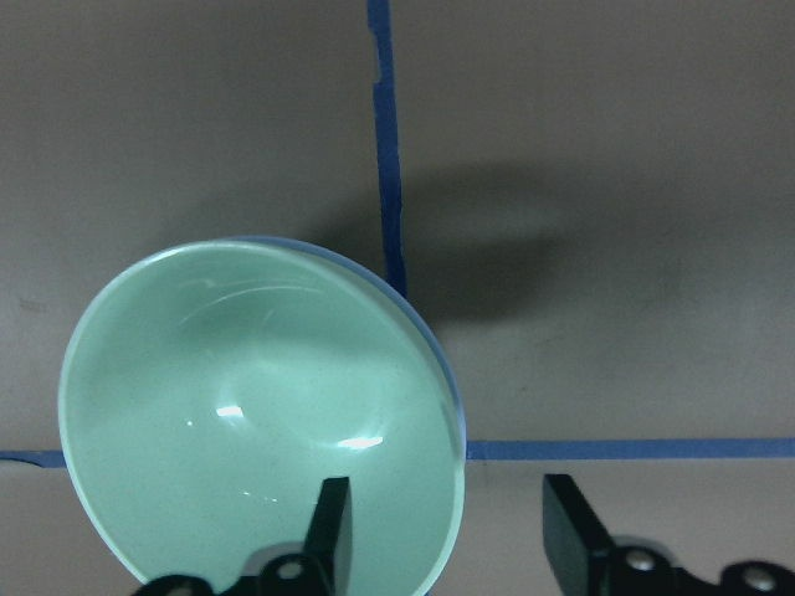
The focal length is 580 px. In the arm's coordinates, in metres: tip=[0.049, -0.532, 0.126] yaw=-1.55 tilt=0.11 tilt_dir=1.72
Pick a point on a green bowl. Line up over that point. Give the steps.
Green bowl: at (244, 371)
Where the gripper would land: (450, 445)
Error right in the picture ≈ -0.100 m
Error up in the picture ≈ 0.011 m
Picture right, in the arm's axes = (cos(yaw), sin(yaw)) = (cos(-1.55), sin(-1.55)) = (0.021, -1.000)
Picture up, in the arm's axes = (-sin(yaw), cos(yaw)) = (1.000, 0.021)
Move = error right × picture right + error up × picture up = -0.100 × (0.021, -1.000) + 0.011 × (1.000, 0.021) = (0.009, 0.100) m
Goal = tip + move = (0.049, -0.532) + (0.009, 0.100) = (0.058, -0.432) m
Distance to move = √(0.009² + 0.100²) = 0.100 m
Already lined up (within 0.02 m)? 0.100 ≥ 0.02, so no
